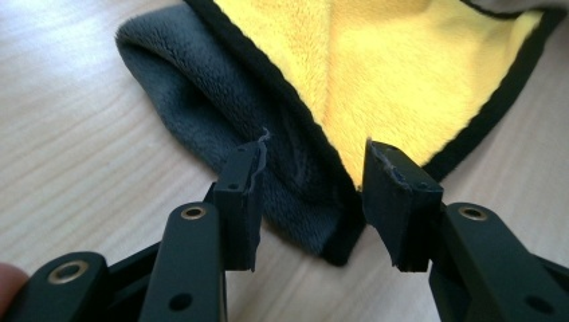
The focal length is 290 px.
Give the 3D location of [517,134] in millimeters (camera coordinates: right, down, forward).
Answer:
(131, -15, 163)

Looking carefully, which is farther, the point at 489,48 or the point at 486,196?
the point at 489,48

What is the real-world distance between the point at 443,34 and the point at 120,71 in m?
0.201

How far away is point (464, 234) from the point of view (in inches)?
2.38

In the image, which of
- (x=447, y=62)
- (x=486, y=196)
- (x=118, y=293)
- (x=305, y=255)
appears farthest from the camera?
(x=447, y=62)

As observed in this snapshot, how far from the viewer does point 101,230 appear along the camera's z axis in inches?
4.47

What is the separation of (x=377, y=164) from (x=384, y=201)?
1.1 cm

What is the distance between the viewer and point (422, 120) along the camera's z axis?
147mm

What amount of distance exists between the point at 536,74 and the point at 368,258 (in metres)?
0.179

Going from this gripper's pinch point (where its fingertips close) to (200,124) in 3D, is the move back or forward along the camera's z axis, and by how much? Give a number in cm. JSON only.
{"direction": "forward", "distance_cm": 2.3}

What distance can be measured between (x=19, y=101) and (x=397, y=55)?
20.2 cm

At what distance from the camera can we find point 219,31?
12.4 cm

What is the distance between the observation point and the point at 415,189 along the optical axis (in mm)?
69

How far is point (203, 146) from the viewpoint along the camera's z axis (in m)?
0.130

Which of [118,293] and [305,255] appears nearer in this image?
[118,293]

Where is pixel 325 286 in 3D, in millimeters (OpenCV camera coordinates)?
(16, 49, 113)

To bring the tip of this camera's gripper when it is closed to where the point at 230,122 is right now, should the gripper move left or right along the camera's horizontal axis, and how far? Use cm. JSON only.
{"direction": "left", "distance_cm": 3.4}

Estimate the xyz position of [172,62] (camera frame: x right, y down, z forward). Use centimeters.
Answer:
(-5.1, -4.5, 13.1)

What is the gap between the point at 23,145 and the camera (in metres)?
0.127

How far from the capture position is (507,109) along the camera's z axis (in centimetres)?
15.4

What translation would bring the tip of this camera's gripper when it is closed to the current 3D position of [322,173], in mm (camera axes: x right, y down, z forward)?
(5, 3, 0)

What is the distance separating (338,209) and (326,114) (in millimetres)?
49

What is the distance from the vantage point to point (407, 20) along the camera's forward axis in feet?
0.642

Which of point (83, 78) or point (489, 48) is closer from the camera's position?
point (83, 78)

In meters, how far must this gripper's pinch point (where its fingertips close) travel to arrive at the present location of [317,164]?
0.003

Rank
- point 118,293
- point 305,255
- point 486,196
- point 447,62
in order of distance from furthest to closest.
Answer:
point 447,62 → point 486,196 → point 305,255 → point 118,293

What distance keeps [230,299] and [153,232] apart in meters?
0.040
